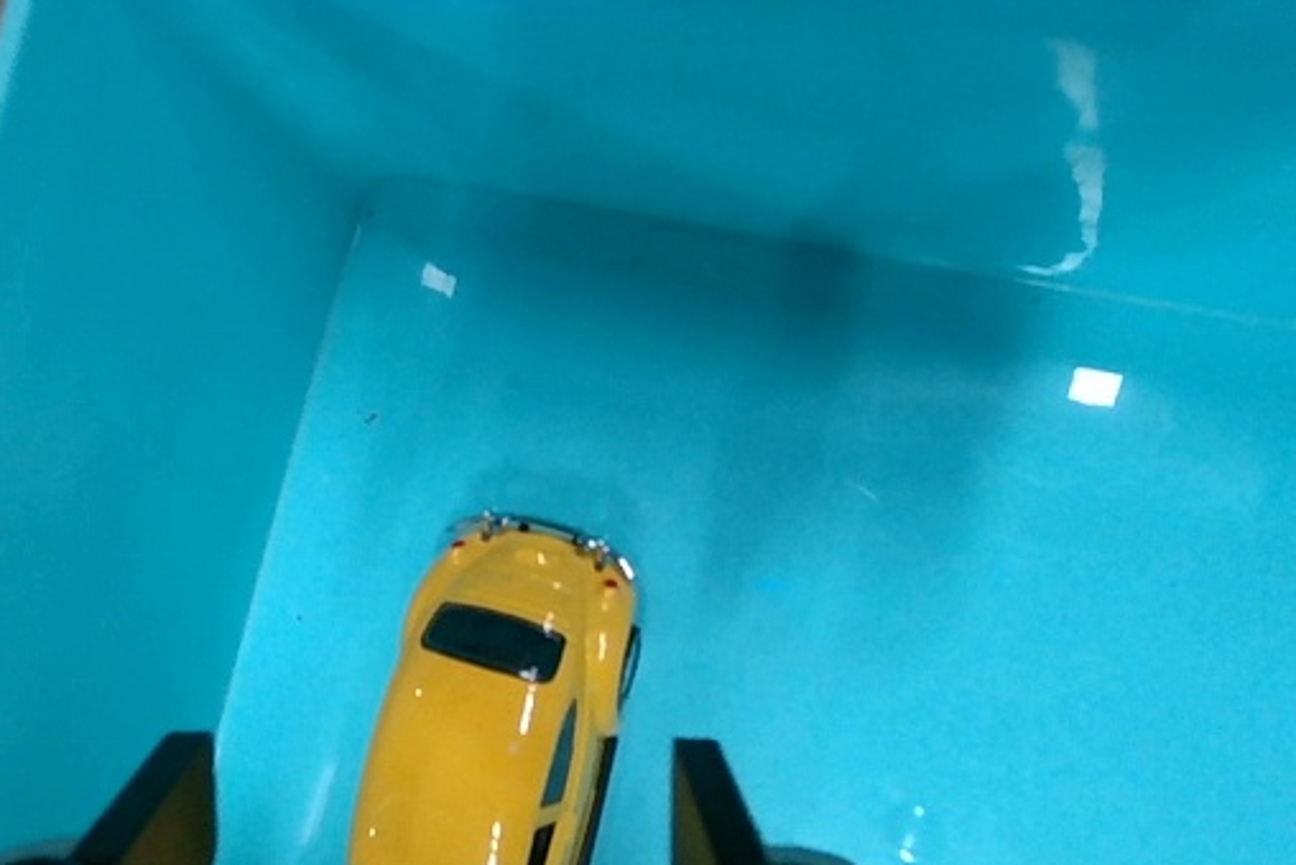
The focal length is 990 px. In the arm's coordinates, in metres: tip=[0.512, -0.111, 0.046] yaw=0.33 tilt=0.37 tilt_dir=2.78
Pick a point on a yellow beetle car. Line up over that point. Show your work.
Yellow beetle car: at (493, 743)
Spot straight below the gripper: (482, 753)
Offset right in the picture ~ 0.003 m
Offset up in the picture ~ 0.001 m
Picture right, in the arm's axes = (cos(yaw), sin(yaw)) = (cos(0.33), sin(0.33)) = (0.946, 0.324)
Picture up, in the arm's axes = (-sin(yaw), cos(yaw)) = (-0.324, 0.946)
Move = offset right * picture right + offset up * picture up = 0.003 * (0.946, 0.324) + 0.001 * (-0.324, 0.946) = (0.003, 0.002) m
New position = tip + move = (0.512, -0.111) + (0.003, 0.002) = (0.515, -0.109) m
Length of the move = sqrt(0.003**2 + 0.002**2) = 0.004 m
Lined up before moving (within 0.02 m)? 0.004 < 0.02, so yes
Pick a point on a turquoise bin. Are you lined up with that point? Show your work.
Turquoise bin: at (850, 258)
Spot straight below the gripper: (482, 753)
Offset right in the picture ~ 0.070 m
Offset up in the picture ~ 0.094 m
Picture right, in the arm's axes = (cos(yaw), sin(yaw)) = (cos(0.33), sin(0.33)) = (0.946, 0.324)
Picture up, in the arm's axes = (-sin(yaw), cos(yaw)) = (-0.324, 0.946)
Move = offset right * picture right + offset up * picture up = 0.070 * (0.946, 0.324) + 0.094 * (-0.324, 0.946) = (0.036, 0.112) m
New position = tip + move = (0.512, -0.111) + (0.036, 0.112) = (0.548, 0.001) m
Length of the move = sqrt(0.036**2 + 0.112**2) = 0.118 m
Lined up (within 0.02 m)? 0.118 >= 0.02, so no
